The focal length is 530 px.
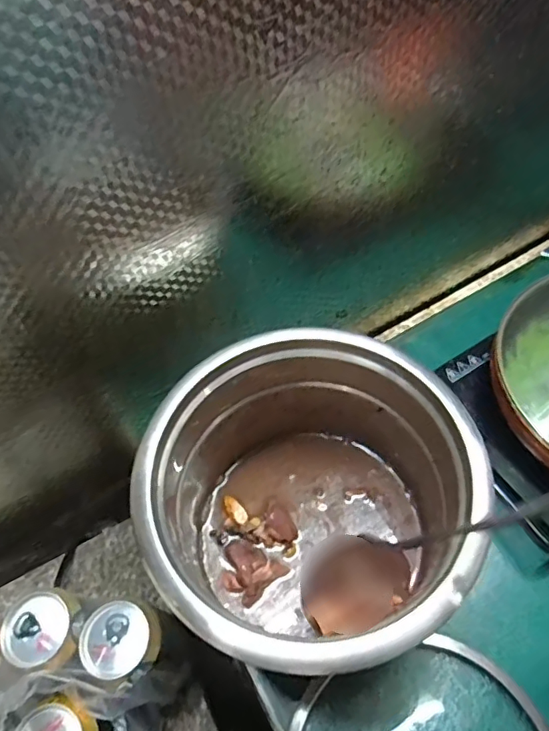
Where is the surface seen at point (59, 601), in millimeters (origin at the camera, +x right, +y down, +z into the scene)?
(-175, 192, 429)

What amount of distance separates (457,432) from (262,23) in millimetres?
326

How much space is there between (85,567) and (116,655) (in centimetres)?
22.2

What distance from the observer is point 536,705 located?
485 mm

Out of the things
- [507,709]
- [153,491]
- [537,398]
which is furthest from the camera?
[537,398]

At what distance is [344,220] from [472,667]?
1.519ft

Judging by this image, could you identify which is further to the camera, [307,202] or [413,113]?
[307,202]

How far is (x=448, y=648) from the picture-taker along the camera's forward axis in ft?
1.670

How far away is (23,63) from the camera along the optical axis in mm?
635

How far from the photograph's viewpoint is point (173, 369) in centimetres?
66.7

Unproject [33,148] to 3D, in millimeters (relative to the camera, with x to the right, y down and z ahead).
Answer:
(-325, -293, 712)

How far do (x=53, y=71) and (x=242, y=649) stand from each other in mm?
685

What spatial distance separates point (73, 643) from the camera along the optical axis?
41.6cm

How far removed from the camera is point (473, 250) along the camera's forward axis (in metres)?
0.775

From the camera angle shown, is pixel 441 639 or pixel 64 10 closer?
pixel 441 639

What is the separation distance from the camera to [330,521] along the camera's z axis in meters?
0.551

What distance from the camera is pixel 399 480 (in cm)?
56.5

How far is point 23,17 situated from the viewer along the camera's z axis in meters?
0.604

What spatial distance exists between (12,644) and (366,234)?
509 millimetres

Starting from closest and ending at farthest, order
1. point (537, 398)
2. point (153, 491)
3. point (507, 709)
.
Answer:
point (153, 491) → point (507, 709) → point (537, 398)

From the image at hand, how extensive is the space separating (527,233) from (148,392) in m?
0.624

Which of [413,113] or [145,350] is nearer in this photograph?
[413,113]

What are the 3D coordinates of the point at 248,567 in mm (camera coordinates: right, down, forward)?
(-25, 200, 520)
